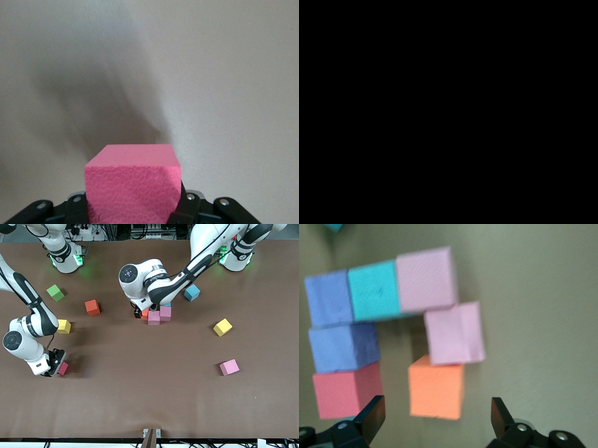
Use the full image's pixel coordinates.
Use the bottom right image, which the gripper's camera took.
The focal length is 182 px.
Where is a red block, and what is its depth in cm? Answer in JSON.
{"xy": [346, 394], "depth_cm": 22.6}
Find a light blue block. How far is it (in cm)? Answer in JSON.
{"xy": [373, 289], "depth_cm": 20.5}
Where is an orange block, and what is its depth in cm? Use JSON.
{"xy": [437, 385], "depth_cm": 19.7}
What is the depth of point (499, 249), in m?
0.235
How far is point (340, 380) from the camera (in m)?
0.225
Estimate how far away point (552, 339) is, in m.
0.235
